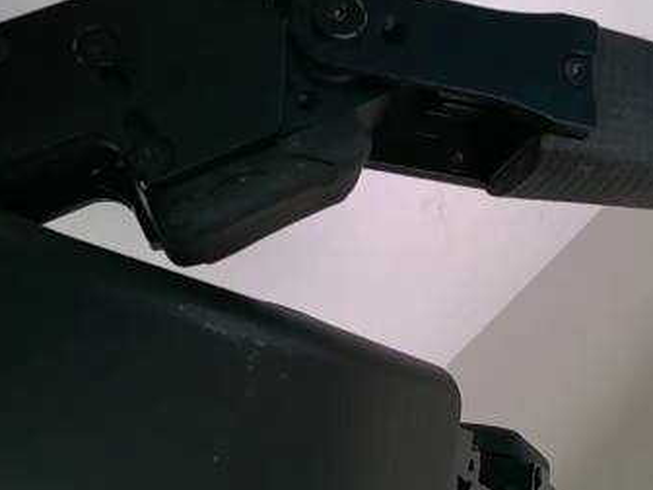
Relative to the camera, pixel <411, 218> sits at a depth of 20 inches.
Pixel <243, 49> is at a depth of 3 inches.
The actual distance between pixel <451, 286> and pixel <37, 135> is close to 21 inches.
